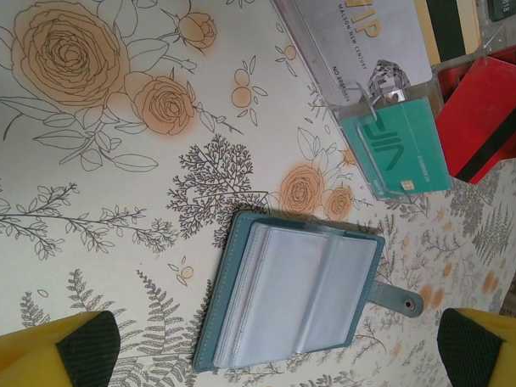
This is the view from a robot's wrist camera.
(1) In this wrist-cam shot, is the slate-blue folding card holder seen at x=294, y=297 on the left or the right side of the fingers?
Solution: Right.
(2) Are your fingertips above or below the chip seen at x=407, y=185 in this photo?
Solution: Below.
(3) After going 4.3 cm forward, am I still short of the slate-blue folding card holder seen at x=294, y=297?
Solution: Yes.
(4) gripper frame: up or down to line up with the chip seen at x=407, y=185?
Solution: Down.
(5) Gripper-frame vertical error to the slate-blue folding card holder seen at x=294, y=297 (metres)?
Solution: 0.085 m down.
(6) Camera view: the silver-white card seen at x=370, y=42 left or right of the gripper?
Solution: Right.
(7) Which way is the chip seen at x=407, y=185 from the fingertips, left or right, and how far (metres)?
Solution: 0.103 m right.
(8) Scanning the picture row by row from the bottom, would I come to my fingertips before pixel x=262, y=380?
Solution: No.
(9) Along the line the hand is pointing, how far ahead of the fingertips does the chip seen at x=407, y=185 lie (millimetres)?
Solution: About 165 mm.
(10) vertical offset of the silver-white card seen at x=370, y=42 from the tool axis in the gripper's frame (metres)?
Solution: 0.073 m up.
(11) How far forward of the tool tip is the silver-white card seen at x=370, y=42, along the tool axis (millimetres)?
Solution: About 128 mm.
